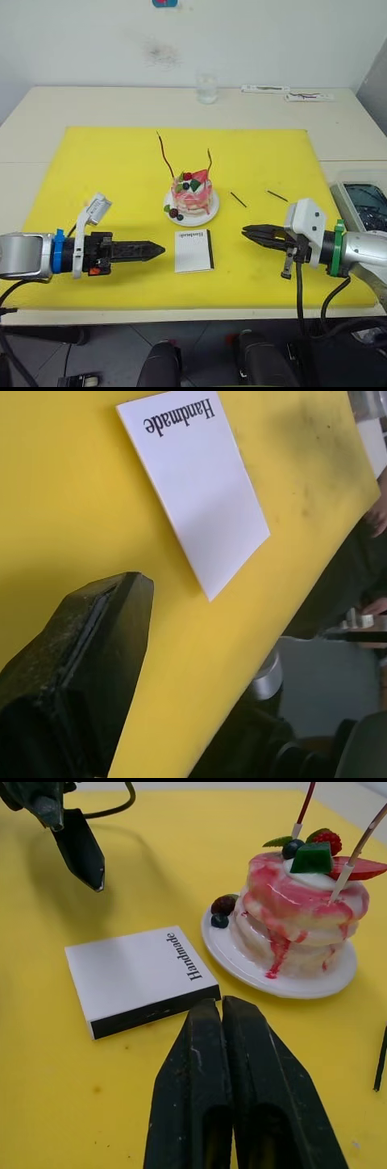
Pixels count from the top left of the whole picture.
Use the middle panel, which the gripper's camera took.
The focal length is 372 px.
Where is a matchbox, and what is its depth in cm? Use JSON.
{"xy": [194, 481], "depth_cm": 16.4}
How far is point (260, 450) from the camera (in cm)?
23.0
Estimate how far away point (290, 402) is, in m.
0.273
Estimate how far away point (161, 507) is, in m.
0.151
